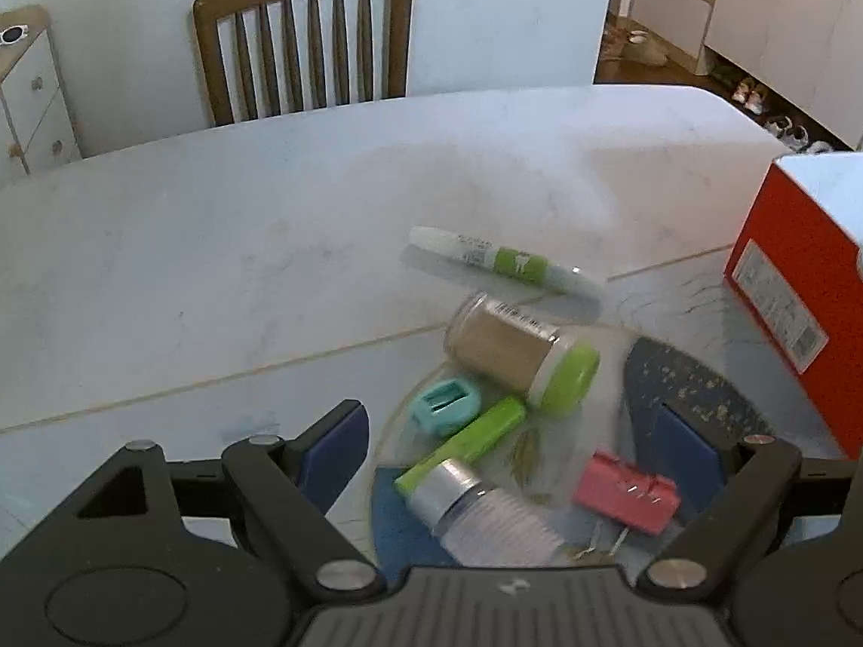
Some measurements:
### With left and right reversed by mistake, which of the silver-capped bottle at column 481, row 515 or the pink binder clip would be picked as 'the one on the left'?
the pink binder clip

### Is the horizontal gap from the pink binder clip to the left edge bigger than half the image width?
yes

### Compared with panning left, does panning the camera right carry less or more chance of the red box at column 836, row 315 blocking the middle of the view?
more

